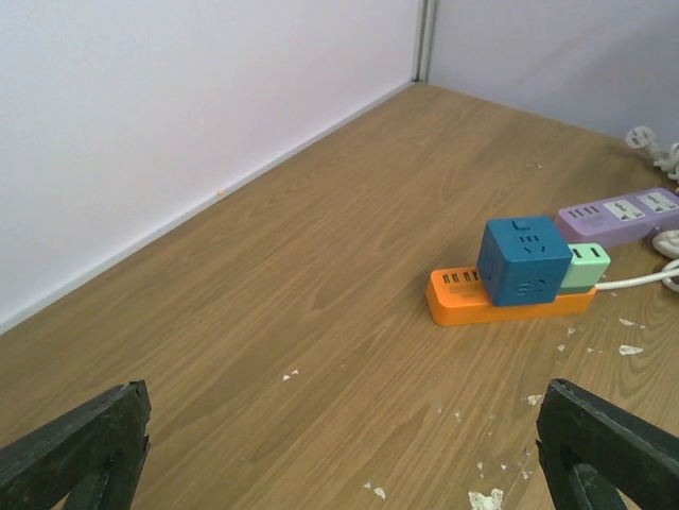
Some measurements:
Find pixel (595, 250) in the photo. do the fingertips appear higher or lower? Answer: Lower.
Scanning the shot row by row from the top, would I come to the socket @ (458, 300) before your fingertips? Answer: Yes.
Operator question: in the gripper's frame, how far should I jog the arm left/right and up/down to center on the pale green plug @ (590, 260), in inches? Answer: 8.8 inches to the right, then 3.4 inches down.
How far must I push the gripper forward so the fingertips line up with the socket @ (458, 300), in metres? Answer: Roughly 0.269 metres.
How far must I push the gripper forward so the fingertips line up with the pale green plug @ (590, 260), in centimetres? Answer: Roughly 25.9 centimetres.
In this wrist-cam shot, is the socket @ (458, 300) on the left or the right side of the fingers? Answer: Right.
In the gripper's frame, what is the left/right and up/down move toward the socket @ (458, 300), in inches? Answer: 4.5 inches to the right, then 5.2 inches down.
